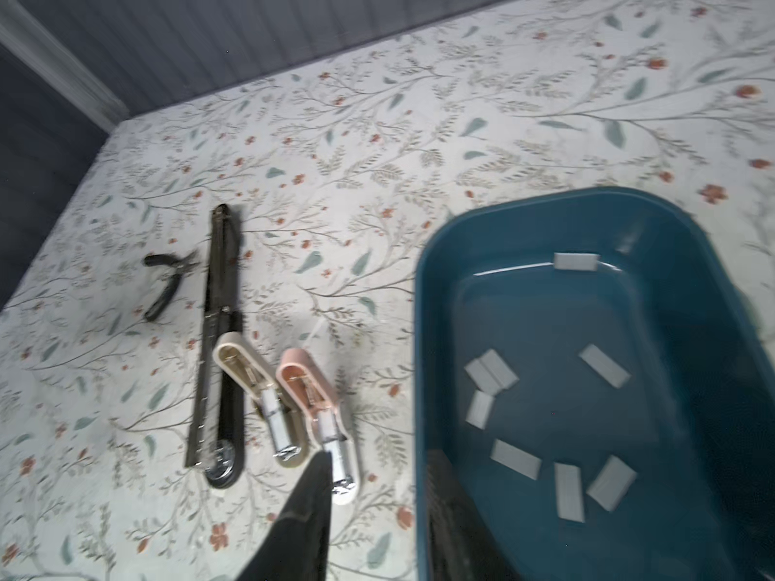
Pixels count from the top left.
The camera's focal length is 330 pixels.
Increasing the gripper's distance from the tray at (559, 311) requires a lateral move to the left.
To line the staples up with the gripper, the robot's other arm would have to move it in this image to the left.
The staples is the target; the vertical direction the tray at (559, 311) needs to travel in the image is down.
